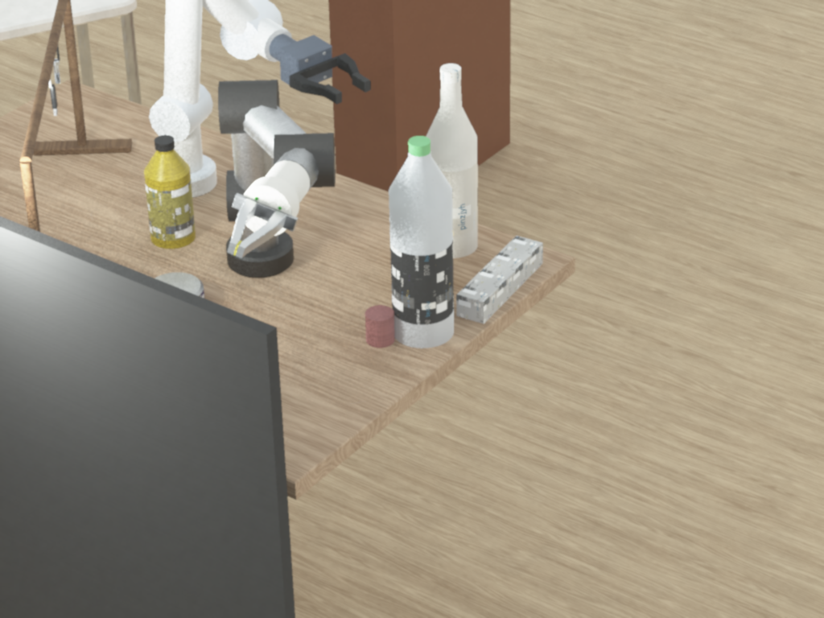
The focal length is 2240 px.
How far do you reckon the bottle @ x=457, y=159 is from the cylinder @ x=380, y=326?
0.30 m
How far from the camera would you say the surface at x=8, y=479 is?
3.25 m
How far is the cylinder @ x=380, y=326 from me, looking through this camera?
3.16 m
